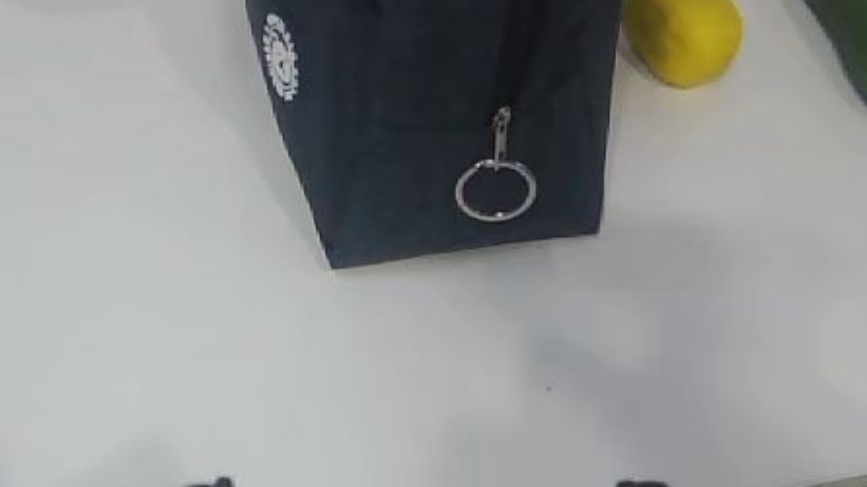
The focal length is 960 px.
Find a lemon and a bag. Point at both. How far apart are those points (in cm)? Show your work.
Lemon: pixel (680, 20), depth ~ 43.2 cm
Bag: pixel (433, 4), depth ~ 28.7 cm
Difference across the image ~ 12.1 cm
Depth difference = 43.2 - 28.7 = 14.5 cm
Straight-line distance = sqrt(difference across the image**2 + depth difference**2) = sqrt(12.1**2 + 14.5**2) = 18.9 cm
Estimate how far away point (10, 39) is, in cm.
44.8
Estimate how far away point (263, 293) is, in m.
0.368
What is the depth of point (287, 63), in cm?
35.9
